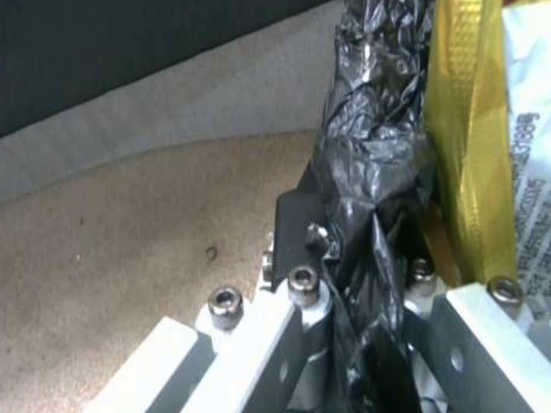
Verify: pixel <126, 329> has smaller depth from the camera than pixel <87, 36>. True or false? False
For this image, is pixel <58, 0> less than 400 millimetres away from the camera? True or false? True
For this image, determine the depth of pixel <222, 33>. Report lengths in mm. Roughly 354 millimetres.
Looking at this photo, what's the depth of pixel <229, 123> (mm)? I'd say 526 millimetres.
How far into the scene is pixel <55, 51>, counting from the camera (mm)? 319 millimetres or so.
